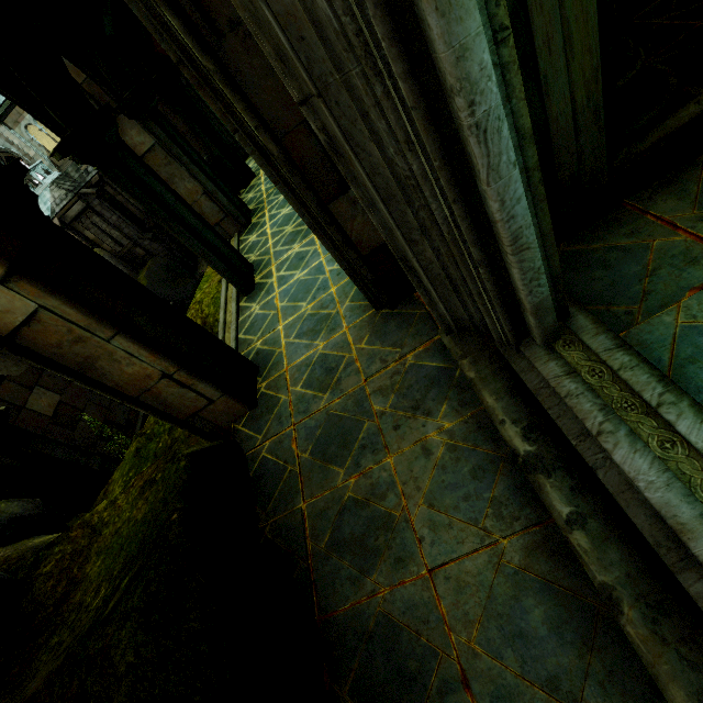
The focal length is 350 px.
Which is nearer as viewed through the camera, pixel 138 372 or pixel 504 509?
pixel 504 509

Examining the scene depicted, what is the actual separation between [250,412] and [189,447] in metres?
0.84

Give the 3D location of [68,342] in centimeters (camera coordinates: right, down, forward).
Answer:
(-279, -9, 347)

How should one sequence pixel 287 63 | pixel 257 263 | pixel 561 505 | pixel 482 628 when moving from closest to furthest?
1. pixel 287 63
2. pixel 561 505
3. pixel 482 628
4. pixel 257 263

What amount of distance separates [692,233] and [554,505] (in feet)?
6.61

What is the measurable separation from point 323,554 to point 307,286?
154 inches

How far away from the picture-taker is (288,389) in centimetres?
457

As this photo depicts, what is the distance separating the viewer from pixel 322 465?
3627 millimetres

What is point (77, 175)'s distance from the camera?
25203mm

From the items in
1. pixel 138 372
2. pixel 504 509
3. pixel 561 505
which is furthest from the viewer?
pixel 138 372

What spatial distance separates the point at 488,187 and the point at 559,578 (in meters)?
2.31

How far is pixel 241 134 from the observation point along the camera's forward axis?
9.38 ft

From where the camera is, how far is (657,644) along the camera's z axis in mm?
1604

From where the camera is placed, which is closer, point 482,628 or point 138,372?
point 482,628

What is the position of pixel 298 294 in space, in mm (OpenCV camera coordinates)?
(-870, -924, 5742)

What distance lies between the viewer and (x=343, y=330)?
15.1 feet

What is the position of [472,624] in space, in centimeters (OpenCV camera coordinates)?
(79, 177, 227)

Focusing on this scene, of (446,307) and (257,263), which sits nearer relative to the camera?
(446,307)

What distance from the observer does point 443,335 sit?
3.24m

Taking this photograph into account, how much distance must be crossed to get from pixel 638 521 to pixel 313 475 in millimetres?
2644

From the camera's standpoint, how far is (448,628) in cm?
233

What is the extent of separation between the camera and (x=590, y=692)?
1.86m

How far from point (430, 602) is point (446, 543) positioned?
0.40 meters
